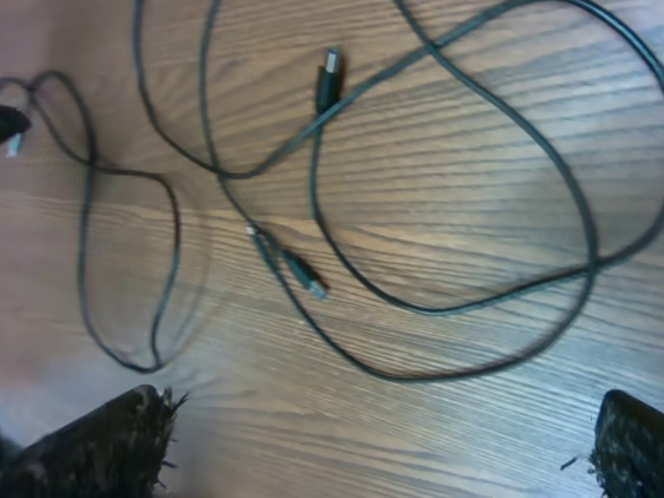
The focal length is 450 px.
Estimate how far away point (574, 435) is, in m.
0.271
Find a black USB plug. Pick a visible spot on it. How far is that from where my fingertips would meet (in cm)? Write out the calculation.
Where the fingertips would meet: at (387, 411), depth ≈ 9.5 cm
Black USB plug: at (329, 83), depth ≈ 29.3 cm
Forward = object depth - fingertip depth = 29.3 - 9.5 = 19.8 cm
Right of the fingertips ≈ -3.8 cm
Down from the fingertips ≈ -14.1 cm
Distance = sqrt(forward^2 + right^2 + down^2) = sqrt(19.8^2 + (-3.8)^2 + (-14.1)^2) = 24.6 cm
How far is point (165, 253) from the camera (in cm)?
43.3
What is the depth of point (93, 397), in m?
0.572
